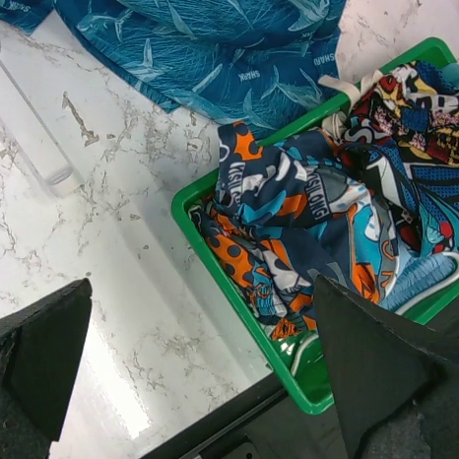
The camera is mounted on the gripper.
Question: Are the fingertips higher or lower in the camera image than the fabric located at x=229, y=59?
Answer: Lower

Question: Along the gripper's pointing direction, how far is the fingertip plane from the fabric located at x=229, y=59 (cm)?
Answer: 34.8 centimeters

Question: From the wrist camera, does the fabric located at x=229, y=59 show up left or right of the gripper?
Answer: Right

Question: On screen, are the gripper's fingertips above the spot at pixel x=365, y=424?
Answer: Yes

